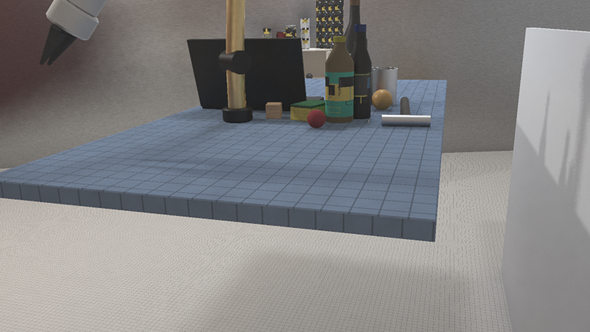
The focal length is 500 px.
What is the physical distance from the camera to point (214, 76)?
1.39 metres

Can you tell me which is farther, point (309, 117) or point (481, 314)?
point (481, 314)

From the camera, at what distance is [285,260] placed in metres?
2.37

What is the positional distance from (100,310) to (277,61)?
51.33 inches

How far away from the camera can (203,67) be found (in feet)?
4.56

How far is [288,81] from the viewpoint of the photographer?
4.402ft

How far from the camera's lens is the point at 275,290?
2.10 metres

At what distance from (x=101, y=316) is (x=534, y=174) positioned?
1.66m

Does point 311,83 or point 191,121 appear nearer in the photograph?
point 191,121

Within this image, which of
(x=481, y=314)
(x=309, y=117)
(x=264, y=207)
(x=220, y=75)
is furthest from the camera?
(x=481, y=314)

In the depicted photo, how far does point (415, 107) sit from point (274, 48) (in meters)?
0.44

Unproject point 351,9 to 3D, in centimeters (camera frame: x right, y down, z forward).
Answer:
(16.4, -45.0, 142.4)

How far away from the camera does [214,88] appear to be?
141.6 centimetres

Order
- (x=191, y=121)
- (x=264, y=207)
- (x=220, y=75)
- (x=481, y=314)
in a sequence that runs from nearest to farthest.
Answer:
1. (x=264, y=207)
2. (x=191, y=121)
3. (x=220, y=75)
4. (x=481, y=314)

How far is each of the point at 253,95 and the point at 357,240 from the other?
4.555 ft

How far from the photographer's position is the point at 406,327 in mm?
1831

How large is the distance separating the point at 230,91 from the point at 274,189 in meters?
0.56

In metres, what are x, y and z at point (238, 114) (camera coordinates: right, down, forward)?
(-0.141, -0.126, 1.227)

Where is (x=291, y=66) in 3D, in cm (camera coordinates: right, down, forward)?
(-1.0, -26.4, 131.7)

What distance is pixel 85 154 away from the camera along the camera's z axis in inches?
37.73

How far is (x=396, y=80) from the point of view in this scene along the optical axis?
1445mm

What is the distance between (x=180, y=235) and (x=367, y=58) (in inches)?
69.99
